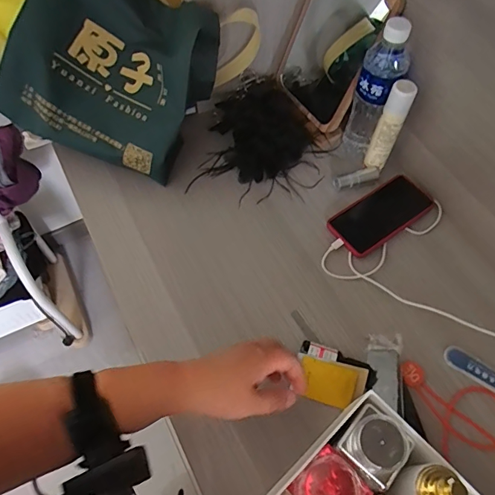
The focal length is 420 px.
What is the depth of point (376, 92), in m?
0.595
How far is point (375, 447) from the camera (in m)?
0.389
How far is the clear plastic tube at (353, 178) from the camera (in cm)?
67.8
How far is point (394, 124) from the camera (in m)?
0.622
